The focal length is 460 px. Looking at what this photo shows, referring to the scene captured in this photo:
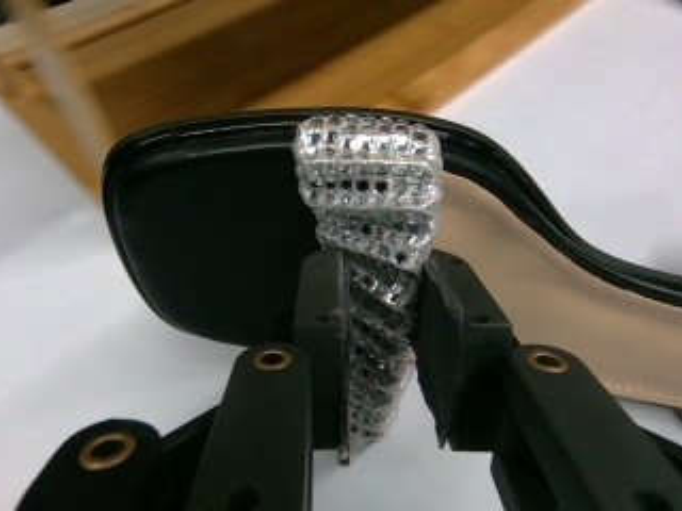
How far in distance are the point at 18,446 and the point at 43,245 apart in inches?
3.53

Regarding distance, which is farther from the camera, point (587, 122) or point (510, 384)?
point (587, 122)

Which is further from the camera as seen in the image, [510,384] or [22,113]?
[22,113]

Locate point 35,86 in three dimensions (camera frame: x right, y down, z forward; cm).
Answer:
(-18.0, -10.0, 27.0)

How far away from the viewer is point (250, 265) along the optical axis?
0.12 metres

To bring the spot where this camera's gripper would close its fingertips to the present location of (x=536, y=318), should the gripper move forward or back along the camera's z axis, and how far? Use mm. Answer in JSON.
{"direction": "forward", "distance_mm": 21}

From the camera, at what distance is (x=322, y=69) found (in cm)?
28.2

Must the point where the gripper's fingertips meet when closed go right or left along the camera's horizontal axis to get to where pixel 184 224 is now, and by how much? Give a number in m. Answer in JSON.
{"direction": "left", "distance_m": 0.046}

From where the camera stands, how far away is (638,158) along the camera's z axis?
237mm

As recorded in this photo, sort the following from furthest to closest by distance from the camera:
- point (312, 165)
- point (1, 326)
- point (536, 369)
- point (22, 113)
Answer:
point (22, 113)
point (1, 326)
point (312, 165)
point (536, 369)

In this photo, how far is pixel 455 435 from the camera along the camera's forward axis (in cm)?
7.9

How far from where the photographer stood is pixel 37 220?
218 millimetres

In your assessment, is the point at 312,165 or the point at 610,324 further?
the point at 610,324

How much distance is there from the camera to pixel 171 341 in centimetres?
17.9

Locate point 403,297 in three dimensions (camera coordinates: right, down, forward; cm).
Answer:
(1.3, 0.9, 9.8)

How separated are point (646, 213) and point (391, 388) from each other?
17.4 centimetres

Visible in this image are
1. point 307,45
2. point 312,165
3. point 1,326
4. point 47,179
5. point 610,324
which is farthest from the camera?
point 307,45

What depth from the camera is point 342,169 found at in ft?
0.29

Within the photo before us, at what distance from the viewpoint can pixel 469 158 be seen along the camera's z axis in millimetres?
101

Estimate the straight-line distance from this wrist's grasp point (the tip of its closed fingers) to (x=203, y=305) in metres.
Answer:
0.05

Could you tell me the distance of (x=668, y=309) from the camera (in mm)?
120

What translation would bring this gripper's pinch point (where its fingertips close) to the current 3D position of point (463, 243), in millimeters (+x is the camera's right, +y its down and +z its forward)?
(22, -11, 6)

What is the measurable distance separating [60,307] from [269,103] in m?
0.15

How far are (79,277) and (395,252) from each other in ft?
0.53

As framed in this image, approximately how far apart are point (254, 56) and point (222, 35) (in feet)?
0.12

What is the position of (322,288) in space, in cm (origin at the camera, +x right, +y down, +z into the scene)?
(-0.3, 0.6, 8.3)

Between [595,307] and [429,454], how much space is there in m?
0.07
